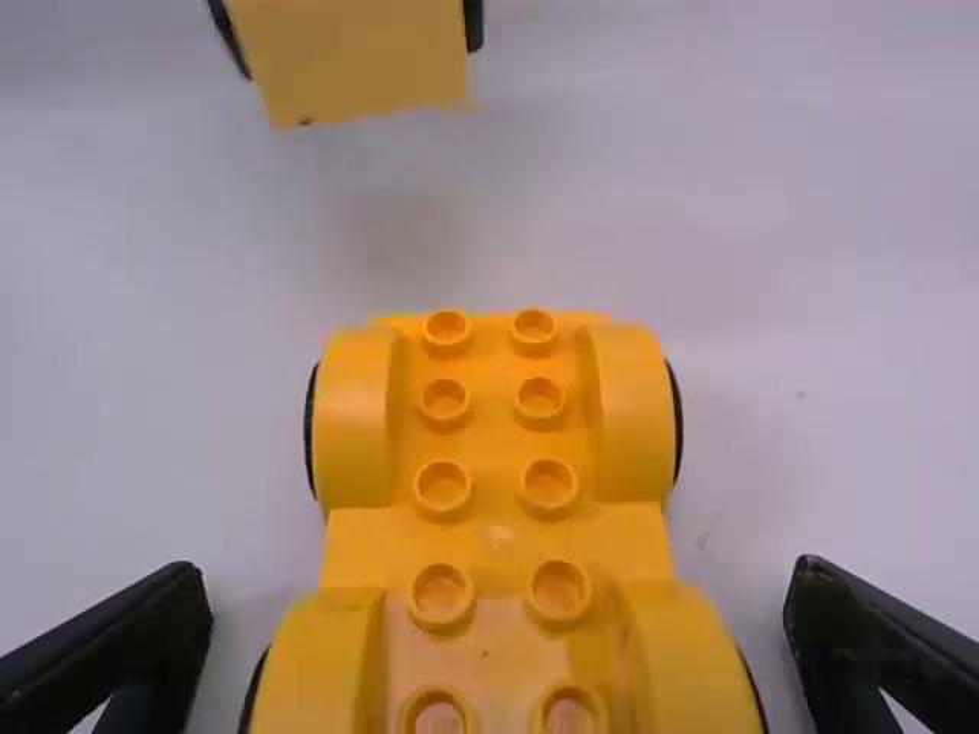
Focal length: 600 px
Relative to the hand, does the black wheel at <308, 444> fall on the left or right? left
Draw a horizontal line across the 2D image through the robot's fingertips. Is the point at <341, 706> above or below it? below
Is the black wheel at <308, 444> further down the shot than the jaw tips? no
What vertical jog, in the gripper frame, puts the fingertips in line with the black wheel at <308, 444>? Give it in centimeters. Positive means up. 2.0
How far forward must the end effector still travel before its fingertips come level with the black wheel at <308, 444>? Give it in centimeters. 1.3
